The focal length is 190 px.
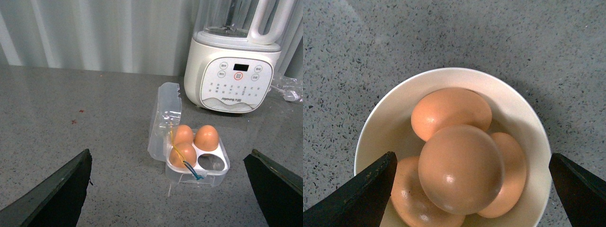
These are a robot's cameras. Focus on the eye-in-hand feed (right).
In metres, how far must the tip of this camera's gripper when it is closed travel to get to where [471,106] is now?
0.037

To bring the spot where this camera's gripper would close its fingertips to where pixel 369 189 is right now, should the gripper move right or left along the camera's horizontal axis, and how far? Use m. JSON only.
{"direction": "left", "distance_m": 0.041}

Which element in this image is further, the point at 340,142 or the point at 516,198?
the point at 340,142

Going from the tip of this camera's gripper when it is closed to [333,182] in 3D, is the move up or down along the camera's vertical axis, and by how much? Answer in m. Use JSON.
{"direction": "down", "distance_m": 0.029}

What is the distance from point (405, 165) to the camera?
118 millimetres

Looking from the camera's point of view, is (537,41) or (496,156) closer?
(496,156)

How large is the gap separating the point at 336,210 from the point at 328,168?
0.359 feet

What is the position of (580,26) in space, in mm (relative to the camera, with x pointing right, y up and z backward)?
(135, 95, -200)

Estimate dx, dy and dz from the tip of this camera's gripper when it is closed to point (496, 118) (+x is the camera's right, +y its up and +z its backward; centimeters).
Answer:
(2.4, 2.0, -4.3)

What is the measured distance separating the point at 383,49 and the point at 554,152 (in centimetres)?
18.1

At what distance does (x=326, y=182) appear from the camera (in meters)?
0.146

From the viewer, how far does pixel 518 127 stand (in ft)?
0.434

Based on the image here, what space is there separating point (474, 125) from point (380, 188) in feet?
0.214

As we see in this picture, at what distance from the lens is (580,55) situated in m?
0.191

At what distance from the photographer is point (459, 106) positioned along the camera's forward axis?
12.2cm

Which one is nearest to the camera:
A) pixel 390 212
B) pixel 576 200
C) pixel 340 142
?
pixel 576 200

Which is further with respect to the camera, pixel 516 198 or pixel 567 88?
pixel 567 88

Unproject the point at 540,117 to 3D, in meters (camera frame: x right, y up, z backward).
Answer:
(0.079, -0.002, -0.171)

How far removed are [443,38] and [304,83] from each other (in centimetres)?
13.0

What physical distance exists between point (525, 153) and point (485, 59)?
0.097 metres

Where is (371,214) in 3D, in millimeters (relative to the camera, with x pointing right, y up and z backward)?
(-34, -40, -76)

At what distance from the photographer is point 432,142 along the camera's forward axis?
90 mm

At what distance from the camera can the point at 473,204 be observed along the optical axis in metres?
0.080

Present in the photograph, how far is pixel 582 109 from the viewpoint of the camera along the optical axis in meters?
0.177

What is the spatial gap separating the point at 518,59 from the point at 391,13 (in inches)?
5.27

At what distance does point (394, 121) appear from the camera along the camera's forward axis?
0.130 metres

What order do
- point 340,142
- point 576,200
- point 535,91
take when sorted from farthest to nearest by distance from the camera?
1. point 535,91
2. point 340,142
3. point 576,200
